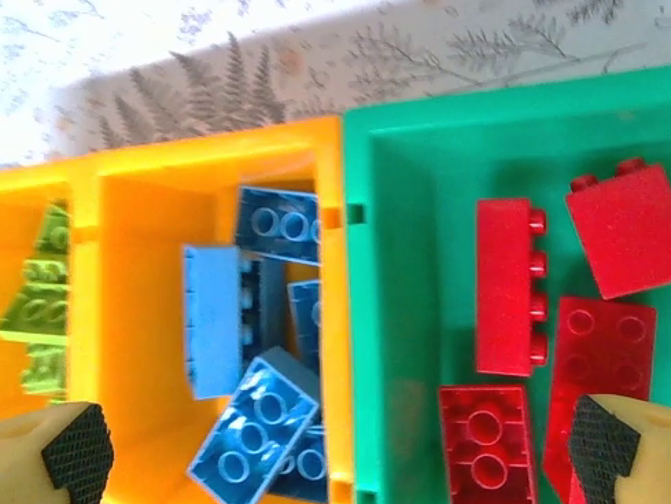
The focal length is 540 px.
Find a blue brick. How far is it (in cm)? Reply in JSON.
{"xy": [272, 408], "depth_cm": 21.9}
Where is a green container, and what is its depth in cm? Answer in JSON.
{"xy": [421, 158], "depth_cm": 20.5}
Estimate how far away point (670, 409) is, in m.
0.083
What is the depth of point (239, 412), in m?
0.223
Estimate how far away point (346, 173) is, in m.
0.176
